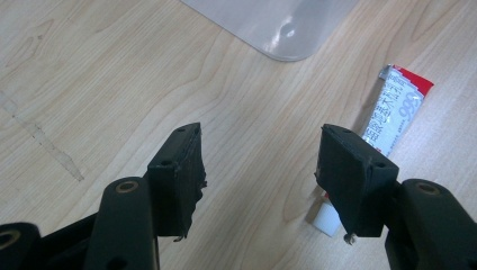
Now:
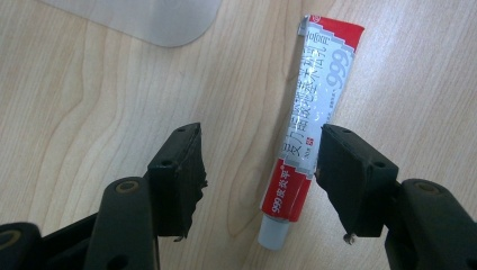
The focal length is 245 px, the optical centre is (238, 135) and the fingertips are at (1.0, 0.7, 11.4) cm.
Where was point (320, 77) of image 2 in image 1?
[394, 106]
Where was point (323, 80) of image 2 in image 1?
[396, 110]
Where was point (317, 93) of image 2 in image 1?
[390, 118]
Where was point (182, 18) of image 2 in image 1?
[293, 43]
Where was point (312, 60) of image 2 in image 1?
[390, 93]
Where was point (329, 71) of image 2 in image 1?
[401, 105]
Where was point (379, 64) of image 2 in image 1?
[441, 115]
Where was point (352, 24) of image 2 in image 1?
[424, 79]
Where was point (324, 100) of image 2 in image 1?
[394, 124]
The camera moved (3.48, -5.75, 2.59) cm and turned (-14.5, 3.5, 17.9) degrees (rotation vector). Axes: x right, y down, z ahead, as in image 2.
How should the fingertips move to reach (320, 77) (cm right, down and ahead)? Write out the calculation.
Same point in image 1: (394, 106)
Lens distortion: small
Corrected for the turn = (394, 106) rotated by (14.5, -3.5, -17.9) degrees = (360, -5)
Disparity in y = -5 - 77 = -82 px
Pixels from centre = -5 - 135 = -140 px
Depth = (focal length · move down - pixels from centre · move ahead) / disparity = (245 · (-5.75) - (-140) · 2.59) / (-82) = (-1408.75 - (-362.6)) / (-82) = -1046.15 / (-82) = 12.8 cm
Right of the camera = (x - centre x) · depth / focal length = (320 - 238) · 12.8 / 245 = 4.3 cm
Down from the camera = (y - centre y) · depth / focal length = (77 - 135) · 12.8 / 245 = -3.0 cm
From the fingertips = (right, down, depth) - fingertips = (4.3, -3.0, 12.8) - (1.0, 0.7, 11.4) = (3.3, -3.7, 1.4) cm
Between the fingers? no
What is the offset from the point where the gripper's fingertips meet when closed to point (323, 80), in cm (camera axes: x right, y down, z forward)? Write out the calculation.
Same point in image 1: (396, 110)
Lens distortion: small
Corrected for the turn = (396, 110) rotated by (14.5, -3.5, -17.9) degrees = (362, -2)
Disparity in y = -2 - 80 = -82 px
Pixels from centre = -2 - 135 = -137 px
Depth = (focal length · move down - pixels from centre · move ahead) / disparity = (245 · (-5.75) - (-137) · 2.59) / (-82) = (-1408.75 - (-354.83)) / (-82) = -1053.92 / (-82) = 12.9 cm
Right of the camera = (x - centre x) · depth / focal length = (323 - 238) · 12.9 / 245 = 4.5 cm
Down from the camera = (y - centre y) · depth / focal length = (80 - 135) · 12.9 / 245 = -2.9 cm
From the fingertips = (right, down, depth) - fingertips = (4.5, -2.9, 12.9) - (1.0, 0.7, 11.4) = (3.5, -3.6, 1.5) cm
Between the fingers? no
